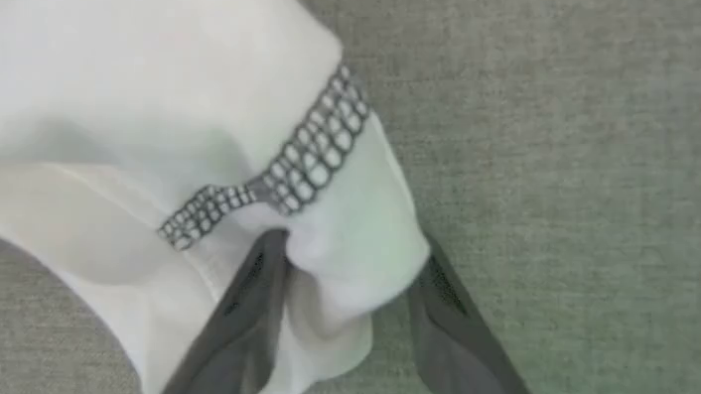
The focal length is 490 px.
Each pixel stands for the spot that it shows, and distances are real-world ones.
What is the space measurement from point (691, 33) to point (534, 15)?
0.029m

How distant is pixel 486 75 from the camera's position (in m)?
0.095

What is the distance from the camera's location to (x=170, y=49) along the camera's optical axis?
0.235ft

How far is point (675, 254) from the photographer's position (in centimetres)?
8.9

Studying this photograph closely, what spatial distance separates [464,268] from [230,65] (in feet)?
0.189

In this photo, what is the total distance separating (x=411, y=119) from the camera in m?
0.097

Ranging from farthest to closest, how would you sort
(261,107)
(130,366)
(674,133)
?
1. (130,366)
2. (674,133)
3. (261,107)

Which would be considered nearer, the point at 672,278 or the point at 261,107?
the point at 261,107

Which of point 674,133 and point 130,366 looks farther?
point 130,366

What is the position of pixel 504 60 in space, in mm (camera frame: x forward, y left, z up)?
(94, -30, 27)

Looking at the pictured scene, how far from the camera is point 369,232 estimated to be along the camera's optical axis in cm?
7.9

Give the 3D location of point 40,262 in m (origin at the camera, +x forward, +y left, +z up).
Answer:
(0.112, 0.071, -0.015)

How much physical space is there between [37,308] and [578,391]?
117 mm

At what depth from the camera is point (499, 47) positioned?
0.094 m

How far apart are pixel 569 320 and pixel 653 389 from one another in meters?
0.020

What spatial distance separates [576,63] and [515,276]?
42 mm

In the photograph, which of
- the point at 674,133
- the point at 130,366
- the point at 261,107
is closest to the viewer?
the point at 261,107

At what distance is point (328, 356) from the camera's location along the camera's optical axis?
10.0 cm

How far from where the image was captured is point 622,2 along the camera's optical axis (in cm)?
9.1

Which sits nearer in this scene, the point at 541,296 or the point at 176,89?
the point at 176,89

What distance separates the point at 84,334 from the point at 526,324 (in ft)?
0.312

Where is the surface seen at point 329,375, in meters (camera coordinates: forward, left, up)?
(0.103, 0.004, -0.037)

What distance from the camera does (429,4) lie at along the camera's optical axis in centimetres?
9.7
